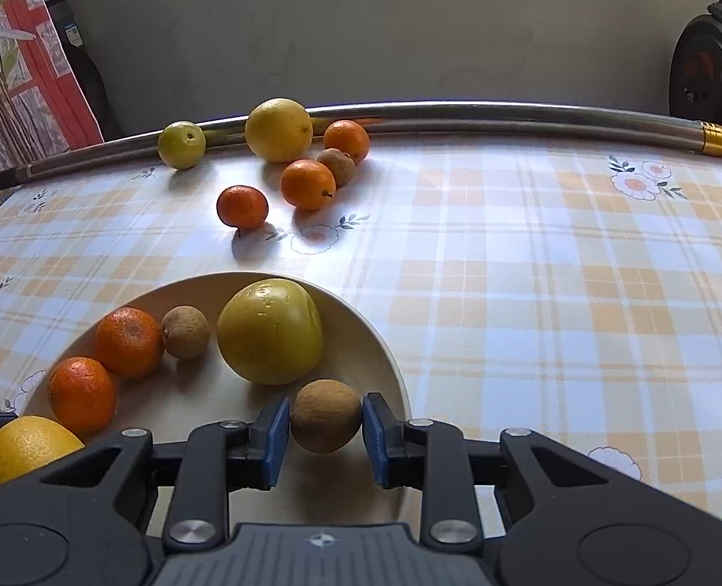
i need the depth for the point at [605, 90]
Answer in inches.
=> 44.4
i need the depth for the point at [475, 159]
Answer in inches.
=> 12.8
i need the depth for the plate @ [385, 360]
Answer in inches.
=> 6.9
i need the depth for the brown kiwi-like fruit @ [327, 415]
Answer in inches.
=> 5.3
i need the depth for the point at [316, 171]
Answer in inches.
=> 11.4
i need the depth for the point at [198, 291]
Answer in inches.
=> 9.0
